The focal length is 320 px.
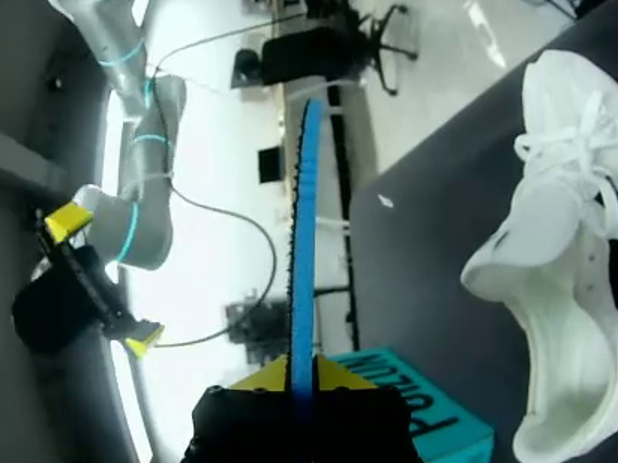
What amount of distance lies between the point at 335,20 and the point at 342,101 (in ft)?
5.469

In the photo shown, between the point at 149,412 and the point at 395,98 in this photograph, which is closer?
the point at 395,98

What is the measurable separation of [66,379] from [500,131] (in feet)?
12.445

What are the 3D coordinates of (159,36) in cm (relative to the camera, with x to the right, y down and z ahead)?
(-193.0, -255.9, 323.0)

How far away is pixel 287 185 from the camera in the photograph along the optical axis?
2743 mm

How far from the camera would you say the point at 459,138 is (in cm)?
36.8

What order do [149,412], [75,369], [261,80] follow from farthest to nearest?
[149,412] → [75,369] → [261,80]

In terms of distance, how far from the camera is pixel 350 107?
3.131 metres

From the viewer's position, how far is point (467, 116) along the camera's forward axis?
344 millimetres

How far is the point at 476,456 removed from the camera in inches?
10.94

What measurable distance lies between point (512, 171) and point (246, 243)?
2954 millimetres

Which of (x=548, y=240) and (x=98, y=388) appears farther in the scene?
(x=98, y=388)

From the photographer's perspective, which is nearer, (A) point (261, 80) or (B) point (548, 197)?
(B) point (548, 197)

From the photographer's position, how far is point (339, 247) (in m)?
3.236

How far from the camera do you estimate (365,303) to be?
2.652ft

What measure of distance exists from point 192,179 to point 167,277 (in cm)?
105.9

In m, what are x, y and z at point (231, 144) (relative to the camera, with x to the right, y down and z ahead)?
(-0.808, -0.917, 3.178)

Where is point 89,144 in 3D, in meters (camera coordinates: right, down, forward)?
(-2.360, -0.952, 2.728)

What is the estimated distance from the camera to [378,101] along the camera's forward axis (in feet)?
7.813

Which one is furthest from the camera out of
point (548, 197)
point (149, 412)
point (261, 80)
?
point (149, 412)

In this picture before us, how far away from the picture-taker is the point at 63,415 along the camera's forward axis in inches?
82.78

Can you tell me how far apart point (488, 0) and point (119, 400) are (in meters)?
3.933

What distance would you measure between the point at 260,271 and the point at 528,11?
295.9cm
